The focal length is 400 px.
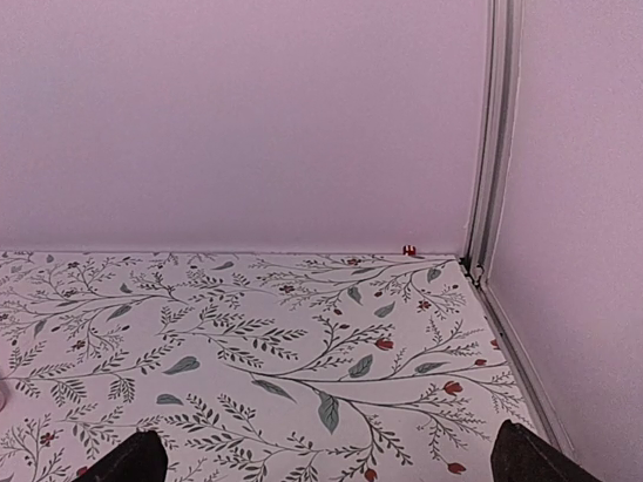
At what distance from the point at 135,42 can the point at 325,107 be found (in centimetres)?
24.5

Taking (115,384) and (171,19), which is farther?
(171,19)

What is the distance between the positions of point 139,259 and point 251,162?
0.190m

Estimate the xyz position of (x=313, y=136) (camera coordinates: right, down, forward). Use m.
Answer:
(-0.009, -0.122, 0.458)

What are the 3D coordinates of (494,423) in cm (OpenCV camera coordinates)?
(12.6, 13.2, 25.1)

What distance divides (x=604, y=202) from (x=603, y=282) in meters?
0.059

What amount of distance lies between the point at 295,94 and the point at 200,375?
0.314 metres

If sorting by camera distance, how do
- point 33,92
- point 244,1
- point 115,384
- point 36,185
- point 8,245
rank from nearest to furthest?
point 115,384 < point 244,1 < point 33,92 < point 36,185 < point 8,245

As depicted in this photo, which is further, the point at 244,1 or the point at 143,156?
the point at 143,156

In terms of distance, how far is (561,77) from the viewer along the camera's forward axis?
0.970 ft

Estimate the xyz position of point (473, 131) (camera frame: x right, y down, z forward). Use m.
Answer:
(0.183, -0.132, 0.449)

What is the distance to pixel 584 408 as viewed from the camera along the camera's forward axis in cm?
24.2

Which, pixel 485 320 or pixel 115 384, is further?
pixel 485 320

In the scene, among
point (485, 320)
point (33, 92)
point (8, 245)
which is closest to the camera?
point (485, 320)

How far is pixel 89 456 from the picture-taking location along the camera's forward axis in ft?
0.723

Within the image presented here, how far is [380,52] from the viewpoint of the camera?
413mm

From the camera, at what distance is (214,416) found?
0.265 m

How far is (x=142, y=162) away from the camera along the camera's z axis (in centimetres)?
47.1

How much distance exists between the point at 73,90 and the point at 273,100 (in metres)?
0.270

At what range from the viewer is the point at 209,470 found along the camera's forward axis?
0.731ft

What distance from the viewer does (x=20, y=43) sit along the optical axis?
393 mm

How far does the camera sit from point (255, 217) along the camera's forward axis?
1.651 ft

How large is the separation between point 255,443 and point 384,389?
10.6cm
